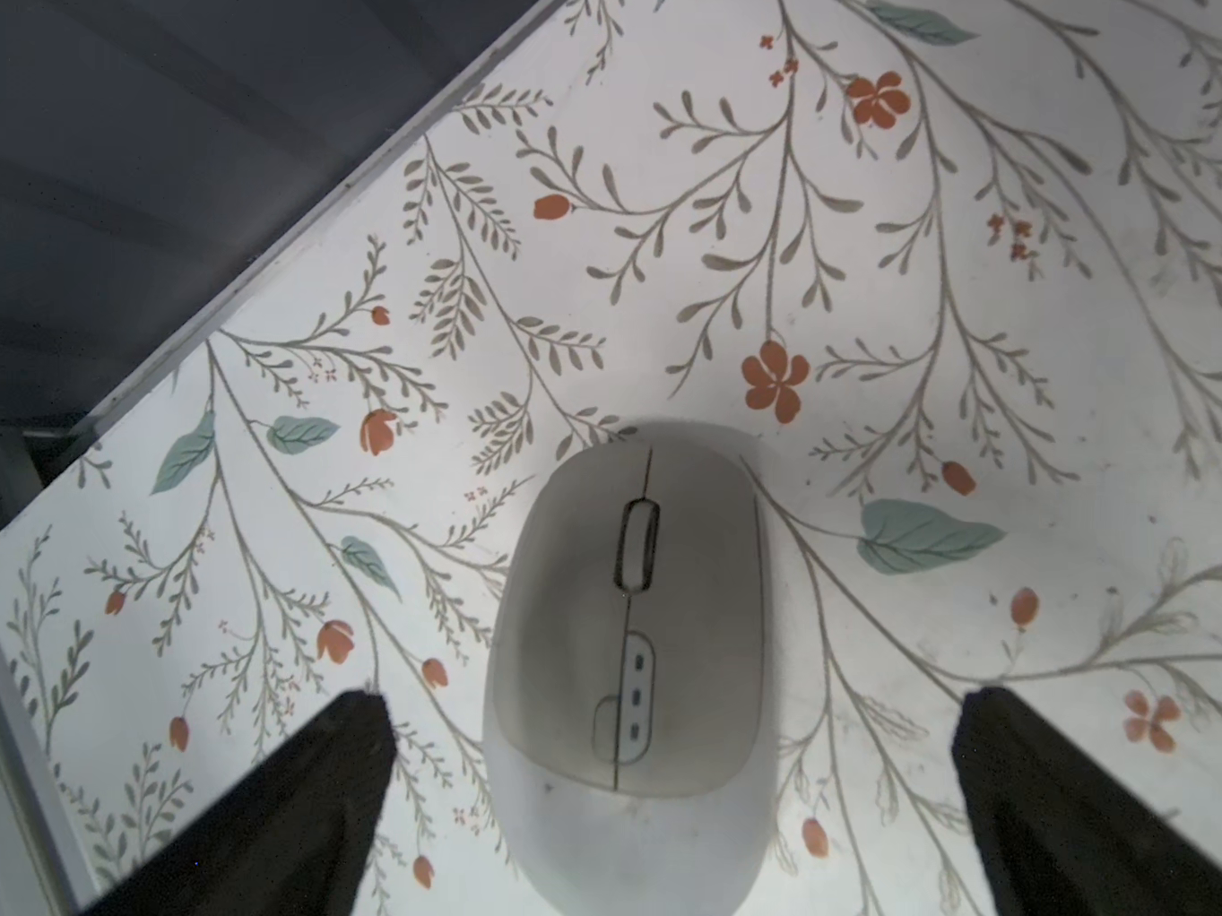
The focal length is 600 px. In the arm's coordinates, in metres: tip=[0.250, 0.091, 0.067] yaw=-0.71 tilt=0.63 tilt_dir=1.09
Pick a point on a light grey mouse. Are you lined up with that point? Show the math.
Light grey mouse: at (627, 641)
Spot straight below the gripper: (691, 656)
Offset right in the picture ≈ -0.013 m
Offset up in the picture ≈ 0.003 m
Picture right, in the arm's axes = (cos(yaw), sin(yaw)) = (cos(-0.71), sin(-0.71)) = (0.758, -0.652)
Picture up, in the arm's axes = (-sin(yaw), cos(yaw)) = (0.652, 0.758)
Move = offset right * picture right + offset up * picture up = -0.013 * (0.758, -0.652) + 0.003 * (0.652, 0.758) = (-0.008, 0.011) m
Goal = tip + move = (0.250, 0.091) + (-0.008, 0.011) = (0.242, 0.102) m
Distance to move = sqrt((-0.008)^2 + 0.011^2) = 0.014 m
Lined up (within 0.02 m)? 0.014 < 0.02, so yes
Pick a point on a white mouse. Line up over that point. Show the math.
White mouse: at (627, 738)
Spot straight below the gripper: (691, 656)
Offset right in the picture ≈ -0.012 m
Offset up in the picture ≈ -0.015 m
Picture right, in the arm's axes = (cos(yaw), sin(yaw)) = (cos(-0.71), sin(-0.71)) = (0.758, -0.652)
Picture up, in the arm's axes = (-sin(yaw), cos(yaw)) = (0.652, 0.758)
Move = offset right * picture right + offset up * picture up = -0.012 * (0.758, -0.652) + (-0.015) * (0.652, 0.758) = (-0.019, -0.004) m
Goal = tip + move = (0.250, 0.091) + (-0.019, -0.004) = (0.231, 0.087) m
Distance to move = sqrt((-0.019)^2 + (-0.004)^2) = 0.019 m
Already lined up (within 0.02 m)? 0.019 < 0.02, so yes
